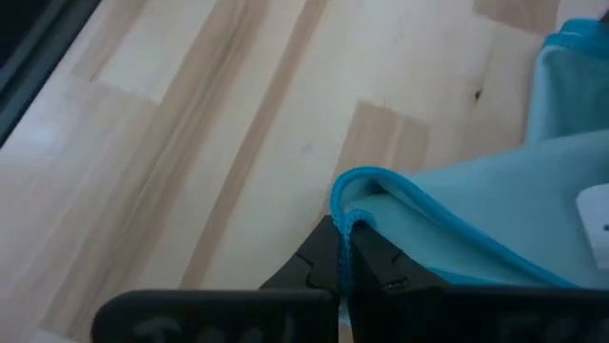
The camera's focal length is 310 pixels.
> Q: lateral offset of the light blue towel at <479, 217> from the end effector's fingertips.
Right by 6.3 centimeters
> The small white care label on the left side of the tool? Yes or no?
No
> Approach-axis distance from fingertips to the light blue towel at <479, 217>, please.
~2.0 centimeters
> Along the gripper's forward direction, how far do the fingertips have left to the small white care label?
~2.2 centimeters
